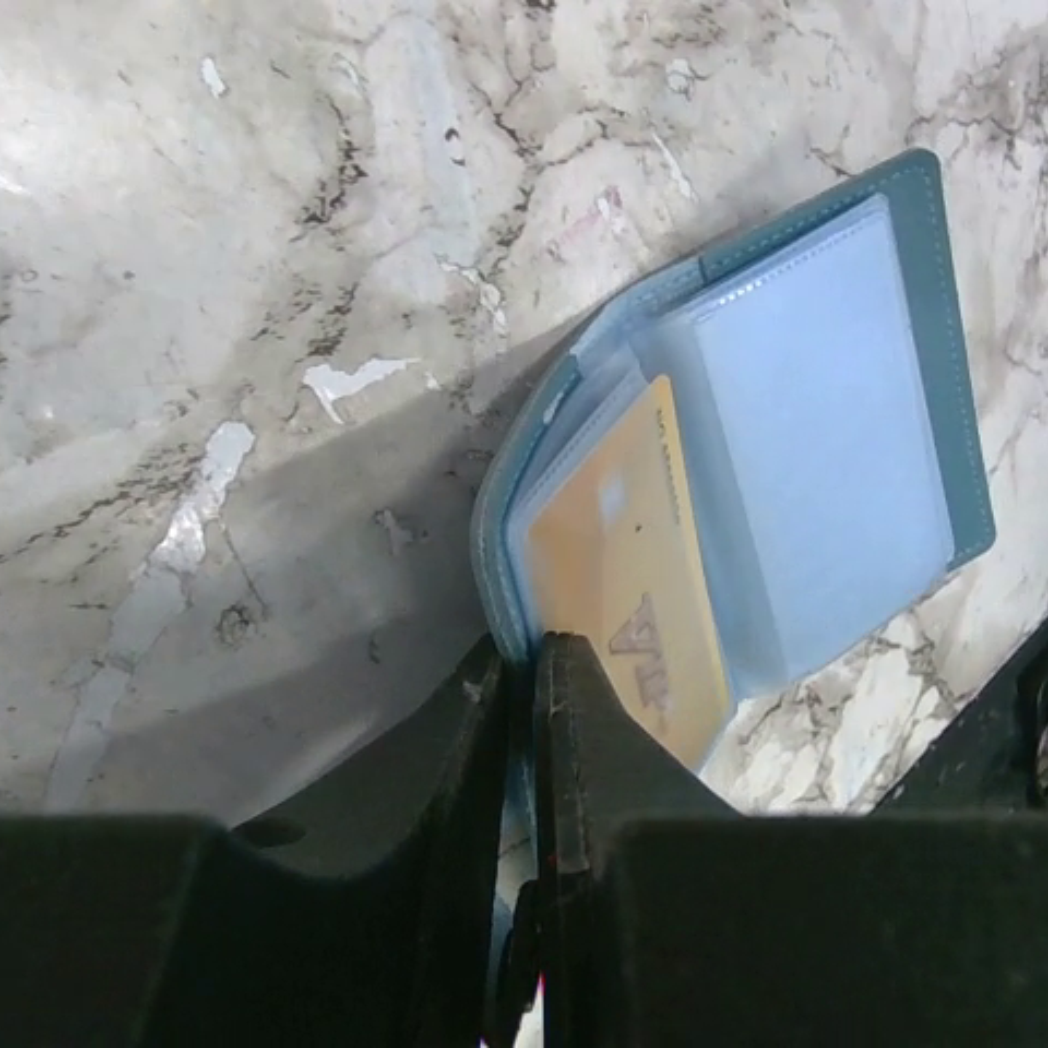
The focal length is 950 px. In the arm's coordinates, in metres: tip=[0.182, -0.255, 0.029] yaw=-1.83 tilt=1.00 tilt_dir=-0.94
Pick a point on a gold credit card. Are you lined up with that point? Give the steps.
Gold credit card: at (618, 568)
Spot straight below the gripper: (441, 629)
Error right in the image ≈ 0.027 m
Error up in the image ≈ 0.009 m
Image right, in the arm's axes = (cos(yaw), sin(yaw)) = (cos(-1.83), sin(-1.83)) = (-0.256, -0.967)
Image up, in the arm's axes = (-sin(yaw), cos(yaw)) = (0.967, -0.256)
Move = error right × image right + error up × image up = 0.027 × (-0.256, -0.967) + 0.009 × (0.967, -0.256) = (0.002, -0.028) m
Goal = tip + move = (0.182, -0.255) + (0.002, -0.028) = (0.184, -0.283) m
Distance to move = √(0.002² + (-0.028)²) = 0.028 m
Lined up (within 0.02 m)? 0.028 ≥ 0.02, so no
